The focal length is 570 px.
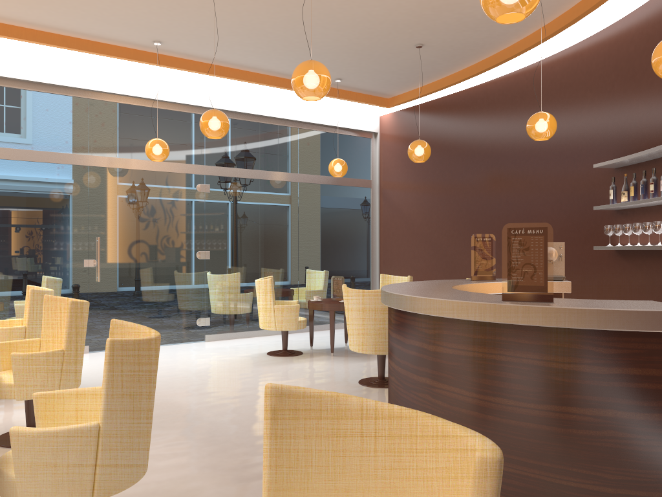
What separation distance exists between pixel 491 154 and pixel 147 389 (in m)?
6.75

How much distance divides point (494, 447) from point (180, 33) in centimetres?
695

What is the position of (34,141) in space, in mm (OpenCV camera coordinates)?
(-3770, -1361, 7291)

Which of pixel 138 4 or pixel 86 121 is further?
pixel 86 121

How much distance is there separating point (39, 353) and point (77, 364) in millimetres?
334

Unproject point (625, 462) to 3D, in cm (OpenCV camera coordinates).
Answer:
(137, 100, 267)

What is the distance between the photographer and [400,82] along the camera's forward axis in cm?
900

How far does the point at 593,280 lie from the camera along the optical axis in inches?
255

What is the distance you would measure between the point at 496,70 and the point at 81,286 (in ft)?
20.9

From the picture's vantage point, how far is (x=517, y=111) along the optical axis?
774 cm

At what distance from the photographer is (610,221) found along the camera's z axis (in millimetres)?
6194

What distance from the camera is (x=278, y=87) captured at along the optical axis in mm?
8735

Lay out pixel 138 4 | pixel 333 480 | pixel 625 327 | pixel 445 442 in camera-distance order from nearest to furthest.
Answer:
pixel 445 442
pixel 333 480
pixel 625 327
pixel 138 4

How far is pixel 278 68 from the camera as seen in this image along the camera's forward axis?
8319mm

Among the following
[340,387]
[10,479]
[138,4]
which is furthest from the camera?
[138,4]

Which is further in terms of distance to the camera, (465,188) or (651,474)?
(465,188)

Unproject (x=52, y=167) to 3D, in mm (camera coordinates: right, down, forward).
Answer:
(-3598, -1041, 7412)

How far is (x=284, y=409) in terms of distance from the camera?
4.92 feet

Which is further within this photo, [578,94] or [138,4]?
[578,94]

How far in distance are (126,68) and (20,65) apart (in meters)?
1.30

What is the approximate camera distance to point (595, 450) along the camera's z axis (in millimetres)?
2721

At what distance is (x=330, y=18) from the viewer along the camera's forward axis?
6.51 m

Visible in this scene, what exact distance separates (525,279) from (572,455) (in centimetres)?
88
